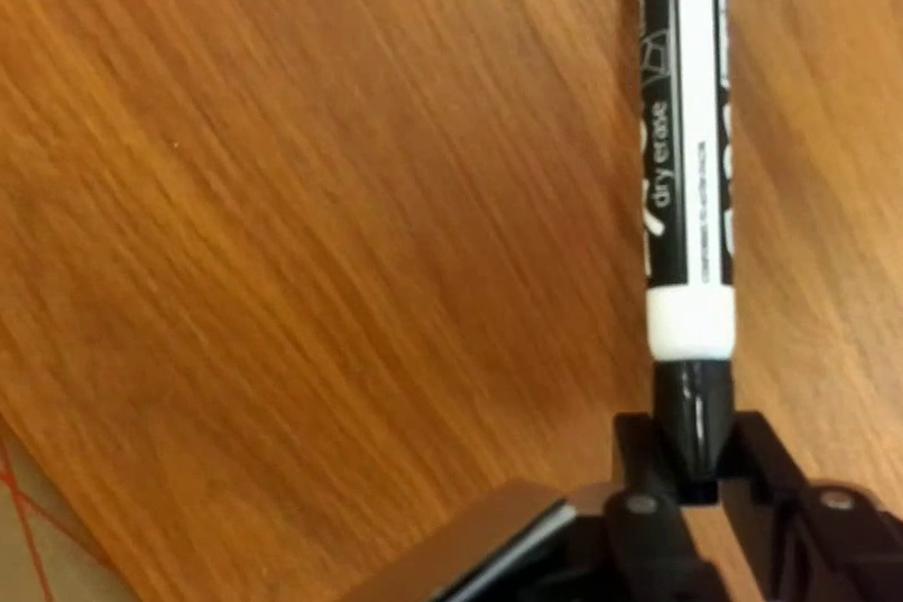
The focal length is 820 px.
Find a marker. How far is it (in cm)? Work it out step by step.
Position in the image: (685, 120)
Edges: (644, 227), (730, 225)
Span in pixels = sqrt((730 - 644)**2 + (227 - 225)**2) = 86 px
Real span ~ 1.7 cm
Depth = focal length * real span / span in pixels = 820 * 1.7 / 86 = 16.2 cm
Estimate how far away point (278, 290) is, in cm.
19.8
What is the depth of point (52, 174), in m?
0.19
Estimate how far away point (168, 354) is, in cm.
20.2
